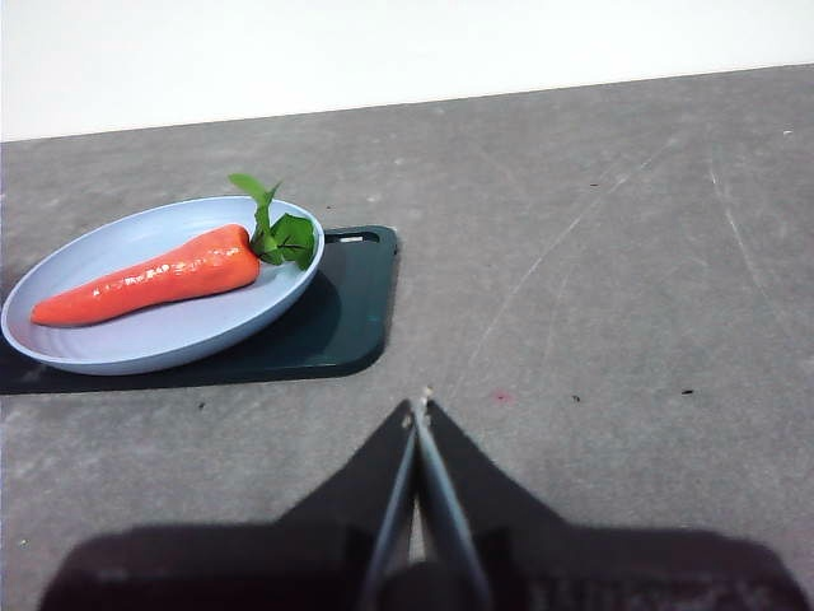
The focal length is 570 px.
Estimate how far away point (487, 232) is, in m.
0.429
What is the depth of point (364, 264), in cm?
40.1
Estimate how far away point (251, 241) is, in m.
0.377
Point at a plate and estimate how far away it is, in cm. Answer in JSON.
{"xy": [140, 337], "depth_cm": 35.2}
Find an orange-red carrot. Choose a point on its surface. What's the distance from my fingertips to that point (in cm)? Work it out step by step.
Where the fingertips would meet: at (421, 441), depth ≈ 12.3 cm
Orange-red carrot: at (213, 264), depth ≈ 36.0 cm
Forward = object depth - fingertip depth = 36.0 - 12.3 = 23.7 cm
Right of the fingertips ≈ -12.9 cm
Down from the fingertips ≈ -5.5 cm
Straight-line distance = √(forward² + right² + down²) = √(23.7² + (-12.9)² + (-5.5)²) = 27.5 cm
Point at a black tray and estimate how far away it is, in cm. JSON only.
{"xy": [332, 334], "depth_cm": 33.9}
